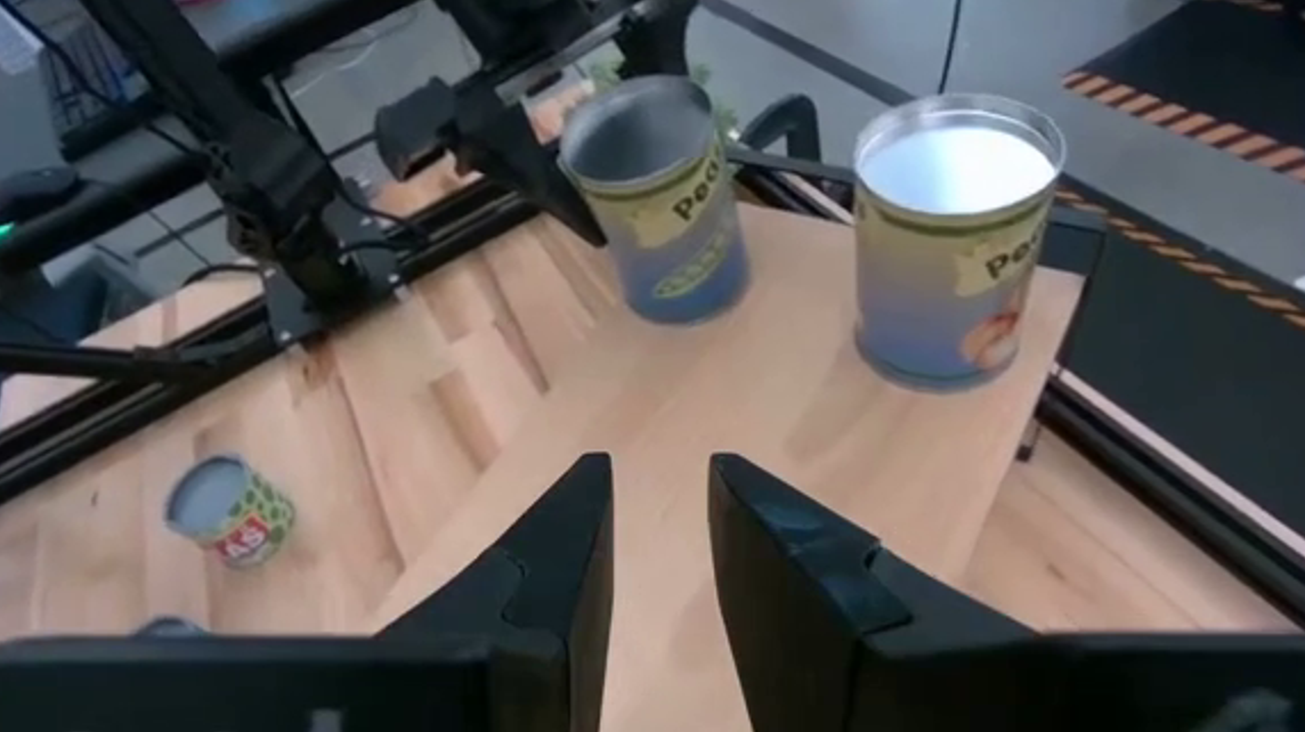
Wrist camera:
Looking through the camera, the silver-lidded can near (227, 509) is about 19.6 in away.
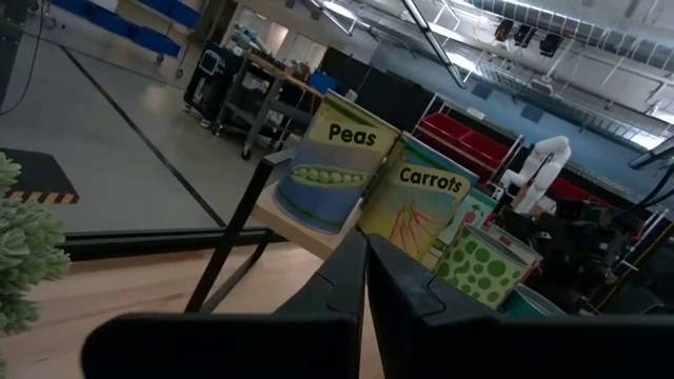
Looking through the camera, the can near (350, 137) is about 10.2 in away.
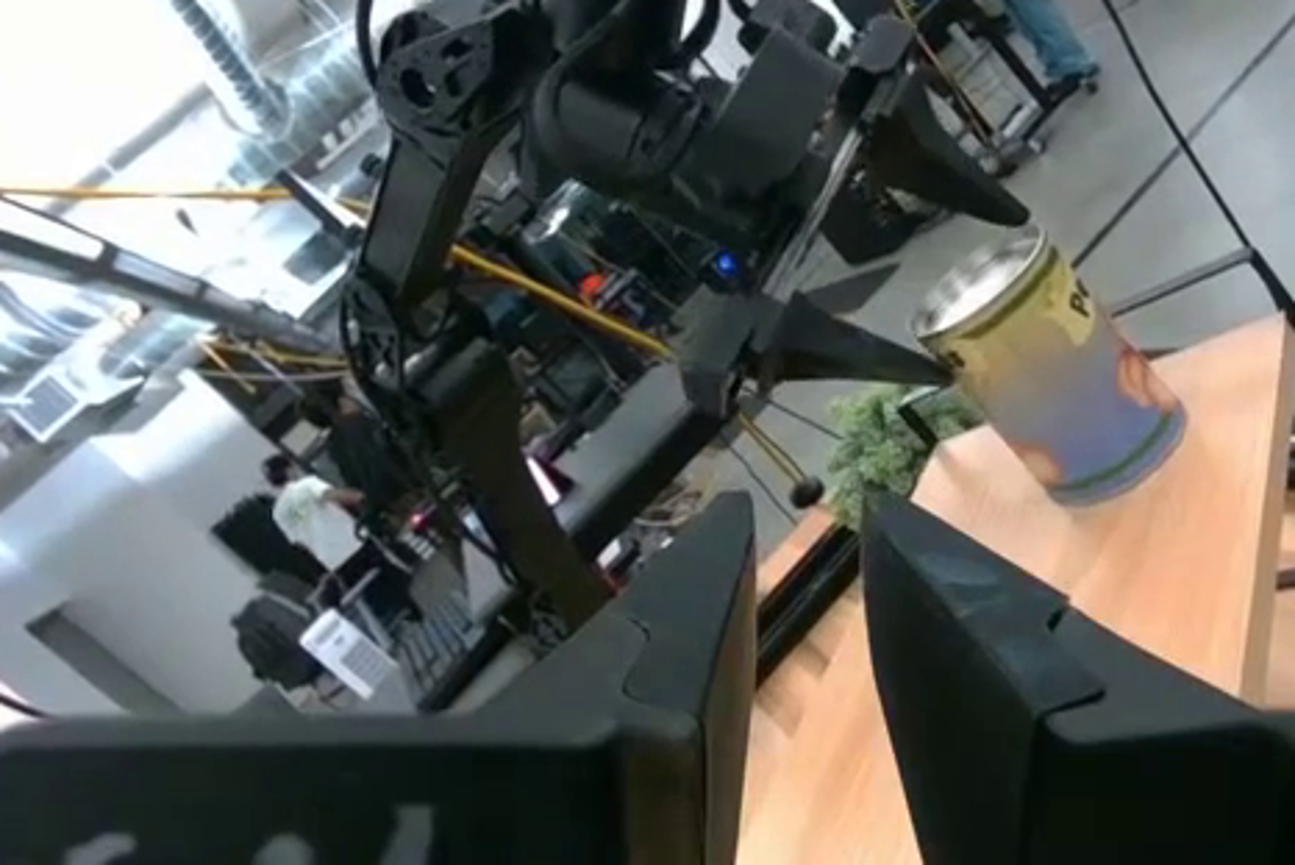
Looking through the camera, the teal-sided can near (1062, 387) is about 13.6 in away.
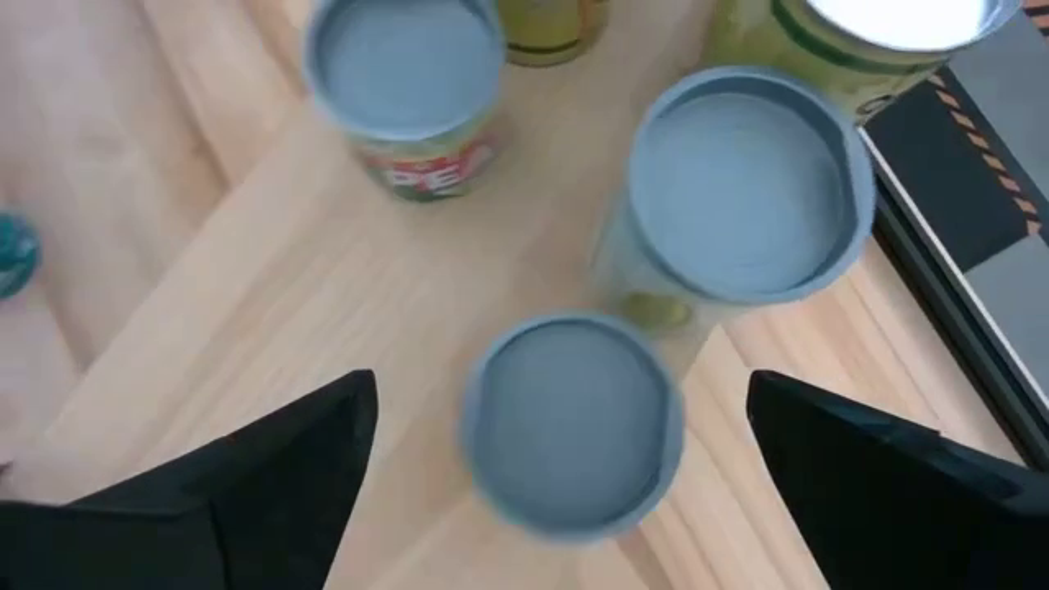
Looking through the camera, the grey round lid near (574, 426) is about 6.2 in away.
